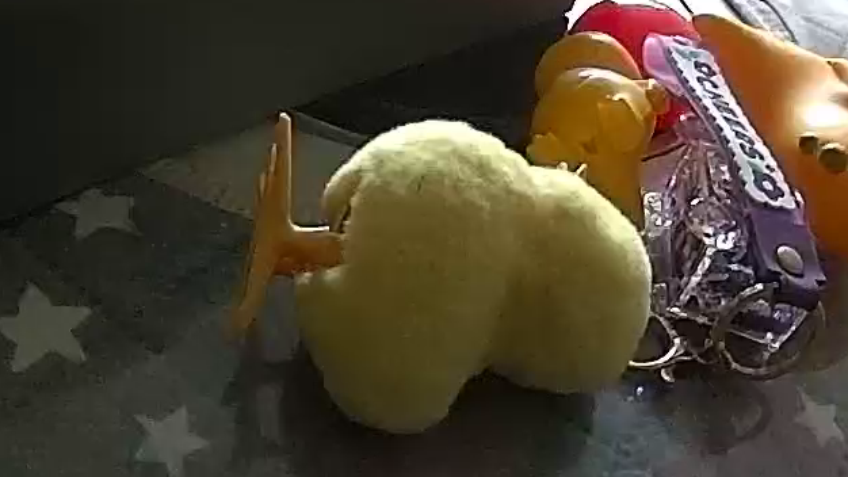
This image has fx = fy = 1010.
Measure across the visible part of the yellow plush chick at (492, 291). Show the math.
Physical span ~ 8.6 cm
Endpoints: (253, 243), (645, 322)
Span in pixels = sqrt((645 - 253)**2 + (322 - 243)**2) = 400 px
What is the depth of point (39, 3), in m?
0.207
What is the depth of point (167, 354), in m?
0.229
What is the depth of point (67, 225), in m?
0.254
